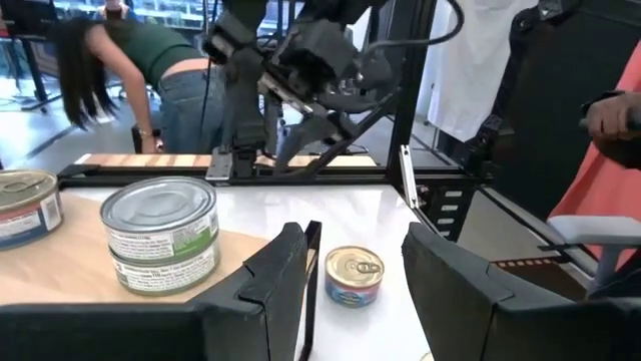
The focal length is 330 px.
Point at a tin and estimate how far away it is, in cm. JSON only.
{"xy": [32, 216], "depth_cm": 28.9}
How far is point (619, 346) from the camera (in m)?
0.04
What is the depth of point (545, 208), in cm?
229.8
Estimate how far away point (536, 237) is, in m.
2.23
